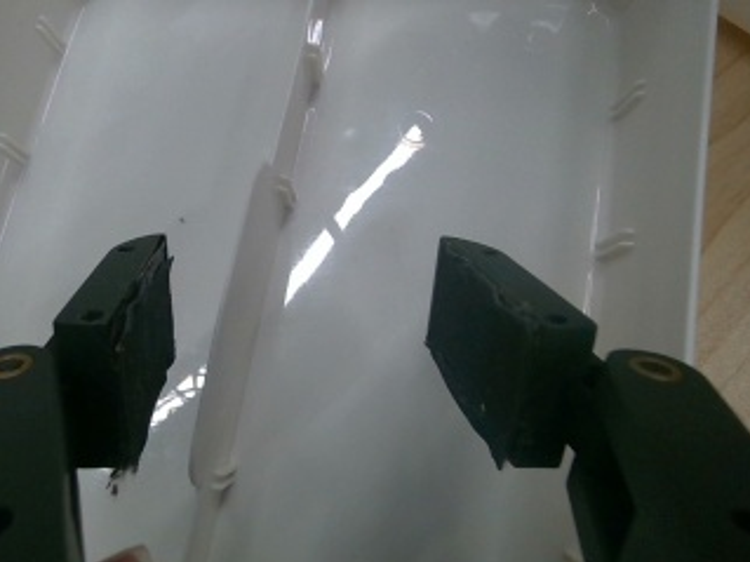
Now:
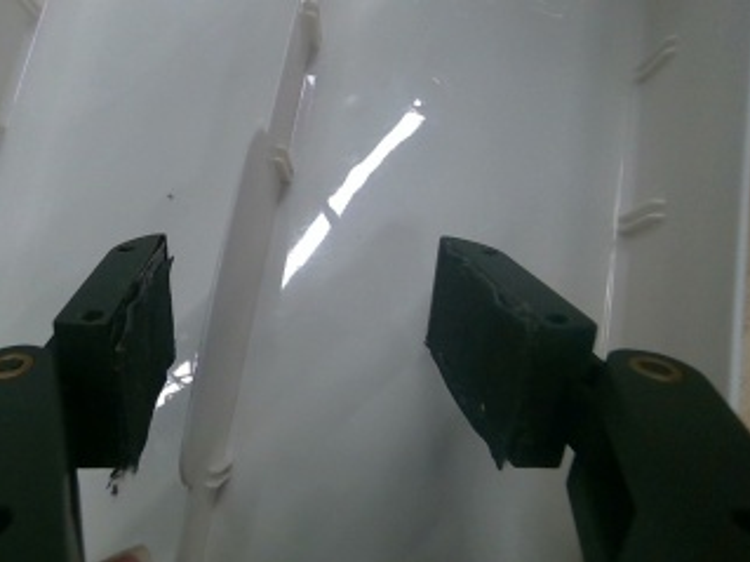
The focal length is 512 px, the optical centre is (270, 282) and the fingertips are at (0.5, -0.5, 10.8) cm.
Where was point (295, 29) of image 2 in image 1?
[298, 69]
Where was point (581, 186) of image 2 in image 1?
[561, 214]
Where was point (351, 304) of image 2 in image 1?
[350, 320]
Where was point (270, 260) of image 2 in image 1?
[272, 282]
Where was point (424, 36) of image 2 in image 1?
[417, 75]
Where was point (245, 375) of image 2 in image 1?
[251, 384]
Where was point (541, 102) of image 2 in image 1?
[525, 136]
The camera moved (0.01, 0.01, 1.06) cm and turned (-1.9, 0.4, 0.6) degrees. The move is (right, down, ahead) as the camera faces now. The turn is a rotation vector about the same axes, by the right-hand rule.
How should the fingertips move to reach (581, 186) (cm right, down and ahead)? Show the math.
In image 1: (561, 214)
Lens distortion: small
Corrected for the turn = (561, 214) rotated by (1.9, -0.4, -0.6) degrees = (557, 194)
Shift in x = 557 - 581 = -24 px
Pixels from centre = 557 - 270 = 287 px
Depth = (focal length × move right - pixels from centre × move ahead) / shift = (512 × 0.01 - 287 × 1.06) / (-24) = (5.12 - 304.22) / (-24) = -299.1 / (-24) = 12.5 cm
Right of the camera = (x - centre x) × depth / focal length = (581 - 270) × 12.5 / 512 = 7.6 cm
Down from the camera = (y - centre y) × depth / focal length = (186 - 282) × 12.5 / 512 = -2.3 cm
From the fingertips = (right, down, depth) - fingertips = (7.6, -2.3, 12.5) - (0.5, -0.5, 10.8) = (7.1, -1.8, 1.7) cm
Would closing now pinch that exact spot? no
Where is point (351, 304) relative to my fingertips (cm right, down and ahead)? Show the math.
In image 1: (350, 320)
Lens distortion: small
Corrected for the turn = (350, 320) rotated by (1.9, -0.4, -0.6) degrees = (346, 302)
Shift in x = 346 - 351 = -5 px, too small to triangulate
Depth by eye ≈ 12.2 cm
Right of the camera = (x - centre x) × depth / focal length = (351 - 270) × 12.2 / 512 = 1.9 cm
Down from the camera = (y - centre y) × depth / focal length = (304 - 282) × 12.2 / 512 = 0.5 cm
From the fingertips = (right, down, depth) - fingertips = (1.9, 0.5, 12.2) - (0.5, -0.5, 10.8) = (1.4, 1.0, 1.4) cm
Would closing now pinch that exact spot? maybe
